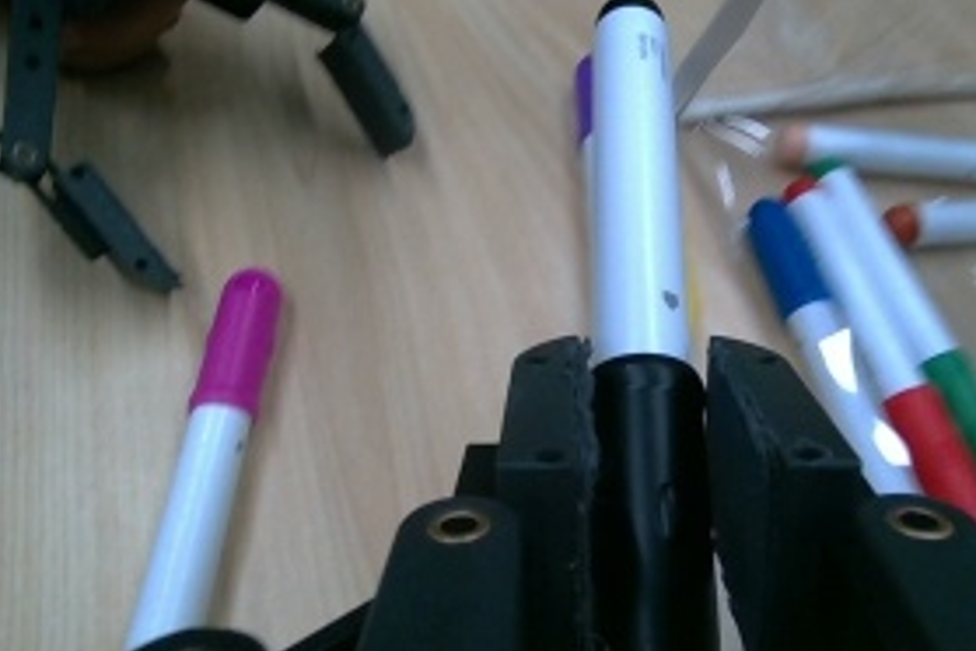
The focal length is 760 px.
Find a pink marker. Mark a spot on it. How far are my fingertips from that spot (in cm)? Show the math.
Where the fingertips would meet: pixel (643, 405), depth ≈ 11.2 cm
Pink marker: pixel (243, 337), depth ≈ 20.3 cm
Ahead = object depth - fingertip depth = 20.3 - 11.2 = 9.1 cm
Right of the fingertips ≈ -10.0 cm
Down from the fingertips ≈ -1.1 cm
Straight-line distance = √(ahead² + right² + down²) = √(9.1² + (-10.0)² + (-1.1)²) = 13.6 cm
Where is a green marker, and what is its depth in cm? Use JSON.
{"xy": [946, 369], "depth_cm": 22.8}
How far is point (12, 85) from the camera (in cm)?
19.0
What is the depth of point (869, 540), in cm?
6.9
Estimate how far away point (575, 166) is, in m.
0.278
